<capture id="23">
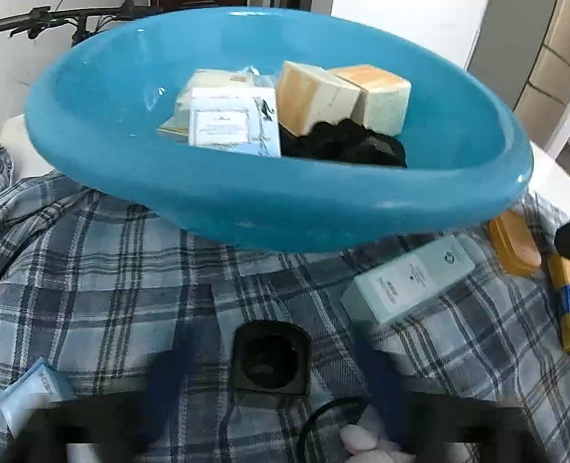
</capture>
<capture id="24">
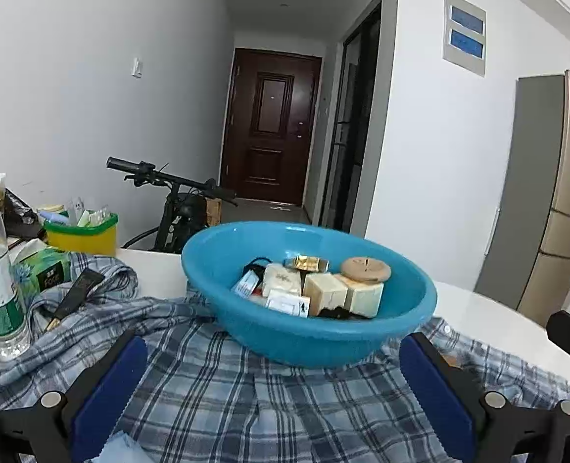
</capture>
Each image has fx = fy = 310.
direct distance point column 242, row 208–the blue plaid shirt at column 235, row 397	371.3cm
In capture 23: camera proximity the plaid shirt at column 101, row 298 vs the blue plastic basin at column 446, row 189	the blue plastic basin
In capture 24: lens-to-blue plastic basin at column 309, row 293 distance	42.5cm
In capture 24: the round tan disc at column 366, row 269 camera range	46.0cm
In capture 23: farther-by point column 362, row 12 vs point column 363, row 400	104.2cm
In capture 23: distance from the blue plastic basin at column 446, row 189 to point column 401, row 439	7.1cm
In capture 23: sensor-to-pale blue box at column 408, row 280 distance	15.0cm
